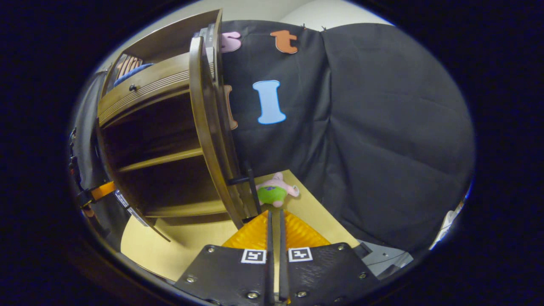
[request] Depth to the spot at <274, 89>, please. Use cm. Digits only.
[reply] 76.8
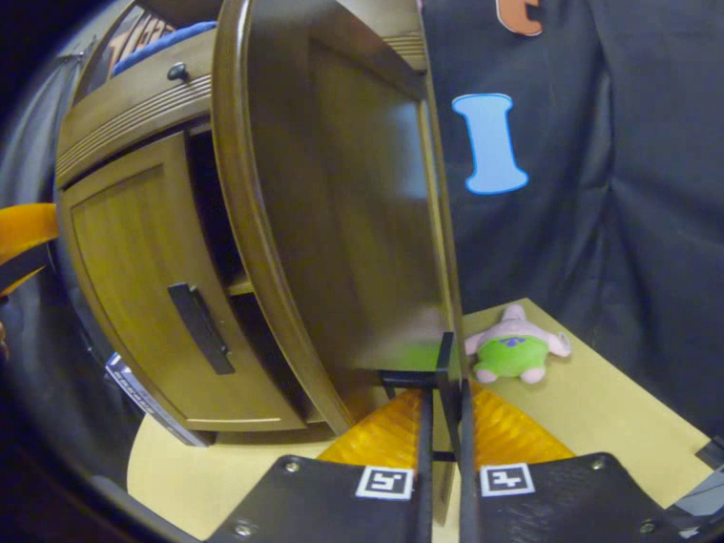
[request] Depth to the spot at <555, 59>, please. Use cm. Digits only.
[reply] 59.2
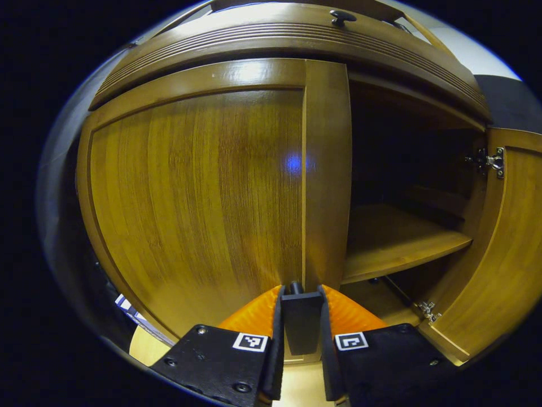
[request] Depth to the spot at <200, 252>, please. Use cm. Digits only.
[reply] 12.5
